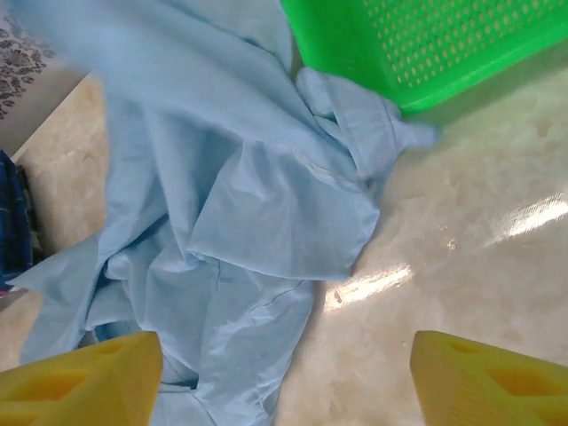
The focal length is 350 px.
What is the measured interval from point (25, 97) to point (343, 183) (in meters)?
0.545

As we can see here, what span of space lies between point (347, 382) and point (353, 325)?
0.054 metres

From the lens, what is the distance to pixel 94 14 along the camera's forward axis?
26.1 centimetres

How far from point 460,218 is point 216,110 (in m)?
0.213

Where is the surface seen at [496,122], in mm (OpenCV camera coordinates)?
(168, -74, 273)

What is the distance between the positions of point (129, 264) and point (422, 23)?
39.8 cm

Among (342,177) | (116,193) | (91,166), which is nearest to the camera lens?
(342,177)

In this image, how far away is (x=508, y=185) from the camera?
0.268 m

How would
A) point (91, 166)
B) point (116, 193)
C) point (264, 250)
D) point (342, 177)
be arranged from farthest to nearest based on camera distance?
point (91, 166) → point (116, 193) → point (264, 250) → point (342, 177)

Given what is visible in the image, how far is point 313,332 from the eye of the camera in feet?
1.115

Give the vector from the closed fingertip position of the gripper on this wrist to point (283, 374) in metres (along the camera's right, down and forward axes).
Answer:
(-0.001, 0.115, 0.238)

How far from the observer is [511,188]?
10.51 inches

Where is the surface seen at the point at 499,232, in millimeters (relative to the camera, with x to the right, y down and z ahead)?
(168, 13, 270)

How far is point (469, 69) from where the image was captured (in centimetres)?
20.8

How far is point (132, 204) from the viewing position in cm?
39.8

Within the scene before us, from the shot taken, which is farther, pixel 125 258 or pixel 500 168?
pixel 125 258

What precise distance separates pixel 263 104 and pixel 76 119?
0.406m

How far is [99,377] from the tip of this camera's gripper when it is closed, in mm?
45

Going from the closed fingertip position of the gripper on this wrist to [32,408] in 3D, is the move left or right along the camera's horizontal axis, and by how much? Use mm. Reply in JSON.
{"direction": "left", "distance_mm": 43}

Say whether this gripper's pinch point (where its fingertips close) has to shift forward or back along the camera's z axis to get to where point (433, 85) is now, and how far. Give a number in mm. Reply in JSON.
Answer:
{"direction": "forward", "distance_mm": 118}

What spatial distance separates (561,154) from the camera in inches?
9.98

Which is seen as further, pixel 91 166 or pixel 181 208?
pixel 91 166

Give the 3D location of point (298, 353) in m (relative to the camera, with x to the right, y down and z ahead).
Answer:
(0.014, 0.136, 0.346)

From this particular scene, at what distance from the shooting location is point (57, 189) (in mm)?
545

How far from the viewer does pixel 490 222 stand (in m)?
0.273

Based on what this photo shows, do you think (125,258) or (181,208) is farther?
(125,258)

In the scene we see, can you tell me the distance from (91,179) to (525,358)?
55.0cm
